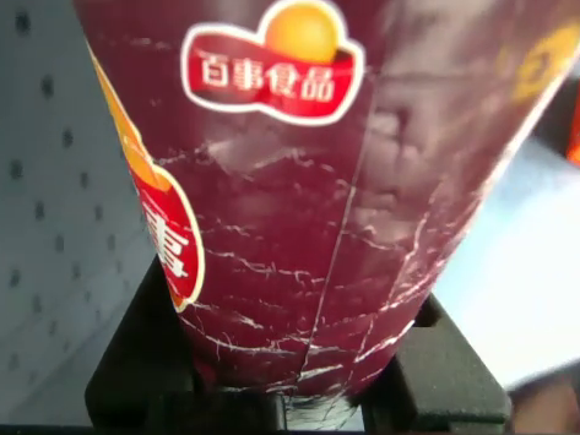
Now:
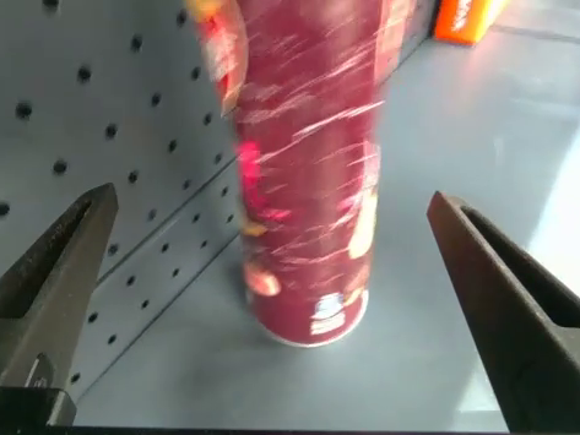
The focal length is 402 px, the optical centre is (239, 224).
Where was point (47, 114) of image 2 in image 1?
[34, 179]
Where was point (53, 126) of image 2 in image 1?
[38, 188]
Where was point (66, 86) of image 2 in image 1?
[53, 156]
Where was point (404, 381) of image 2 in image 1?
hidden
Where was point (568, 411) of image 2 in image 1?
on the gripper
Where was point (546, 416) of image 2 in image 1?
on the gripper
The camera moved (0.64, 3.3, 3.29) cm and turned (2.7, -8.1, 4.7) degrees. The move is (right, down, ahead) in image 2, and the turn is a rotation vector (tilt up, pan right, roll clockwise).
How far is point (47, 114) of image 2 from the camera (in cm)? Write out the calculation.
Same point in image 1: (34, 179)
Lens distortion: small
Corrected for the turn = (34, 179) rotated by (-2.7, 8.1, -4.7) degrees = (100, 214)
Shift in y = 214 - 114 = 100 px
Pixels from centre = 214 - 224 = -10 px
Depth = (focal length * move down - pixels from centre * move ahead) / shift = (402 * 3.3 - (-10) * 3.29) / 100 = (1326.6 - (-32.9)) / 100 = 1359.5 / 100 = 13.6 cm
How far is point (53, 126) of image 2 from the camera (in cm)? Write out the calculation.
Same point in image 1: (38, 188)
Lens distortion: small
Corrected for the turn = (38, 188) rotated by (-2.7, 8.1, -4.7) degrees = (104, 222)
Shift in y = 222 - 126 = 96 px
Pixels from centre = 222 - 224 = -2 px
Depth = (focal length * move down - pixels from centre * move ahead) / shift = (402 * 3.3 - (-2) * 3.29) / 96 = (1326.6 - (-6.58)) / 96 = 1333.18 / 96 = 13.9 cm
